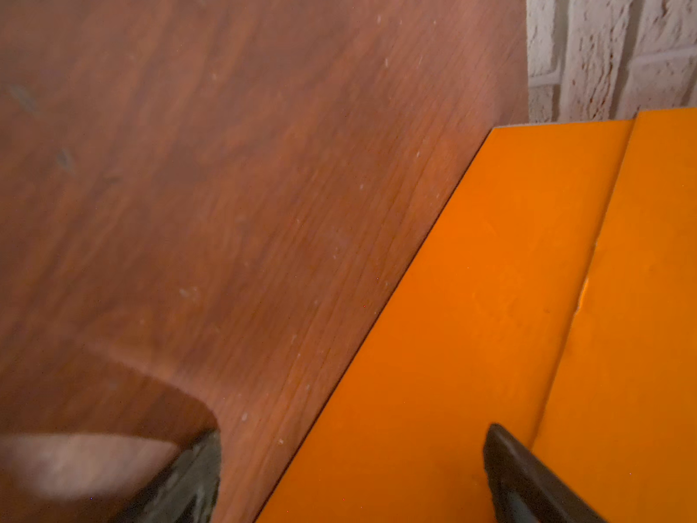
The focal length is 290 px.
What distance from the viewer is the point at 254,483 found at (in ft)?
0.369

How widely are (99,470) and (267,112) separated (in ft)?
0.325

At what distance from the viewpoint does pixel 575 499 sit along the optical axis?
6.2cm

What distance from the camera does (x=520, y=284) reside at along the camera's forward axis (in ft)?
0.432

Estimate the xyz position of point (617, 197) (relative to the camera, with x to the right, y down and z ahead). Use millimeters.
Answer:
(128, -29, 137)

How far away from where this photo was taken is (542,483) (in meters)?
0.066

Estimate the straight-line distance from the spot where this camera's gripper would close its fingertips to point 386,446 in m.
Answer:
0.025

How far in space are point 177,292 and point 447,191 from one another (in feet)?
0.524

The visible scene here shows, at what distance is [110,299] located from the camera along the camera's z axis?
6.9cm

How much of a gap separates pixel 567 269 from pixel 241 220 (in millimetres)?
135

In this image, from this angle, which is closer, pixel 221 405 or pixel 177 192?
pixel 177 192

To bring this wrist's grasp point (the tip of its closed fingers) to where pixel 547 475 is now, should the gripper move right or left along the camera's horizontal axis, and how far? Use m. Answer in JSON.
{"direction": "right", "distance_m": 0.046}

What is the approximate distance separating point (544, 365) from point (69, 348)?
0.142 metres

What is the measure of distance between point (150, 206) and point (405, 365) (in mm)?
108

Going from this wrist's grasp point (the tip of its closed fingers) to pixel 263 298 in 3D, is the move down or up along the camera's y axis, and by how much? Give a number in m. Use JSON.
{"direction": "up", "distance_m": 0.041}

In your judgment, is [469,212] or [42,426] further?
[469,212]

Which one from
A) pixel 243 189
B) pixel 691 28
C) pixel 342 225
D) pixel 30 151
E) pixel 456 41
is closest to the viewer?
pixel 30 151

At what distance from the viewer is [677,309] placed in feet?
0.335

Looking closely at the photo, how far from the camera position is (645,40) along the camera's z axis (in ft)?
0.734

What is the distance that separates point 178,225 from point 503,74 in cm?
24.1

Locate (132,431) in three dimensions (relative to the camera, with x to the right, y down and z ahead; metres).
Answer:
(-0.057, 0.042, 0.077)

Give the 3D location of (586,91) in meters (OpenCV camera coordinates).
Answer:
(0.219, -0.146, 0.267)

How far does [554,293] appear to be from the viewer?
123mm

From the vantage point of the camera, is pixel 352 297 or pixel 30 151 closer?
pixel 30 151

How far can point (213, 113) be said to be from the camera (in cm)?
7.8

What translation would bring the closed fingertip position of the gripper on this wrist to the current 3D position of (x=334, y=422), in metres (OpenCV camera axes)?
(-0.008, 0.013, 0.032)

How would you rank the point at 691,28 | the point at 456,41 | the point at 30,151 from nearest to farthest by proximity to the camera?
the point at 30,151 → the point at 456,41 → the point at 691,28
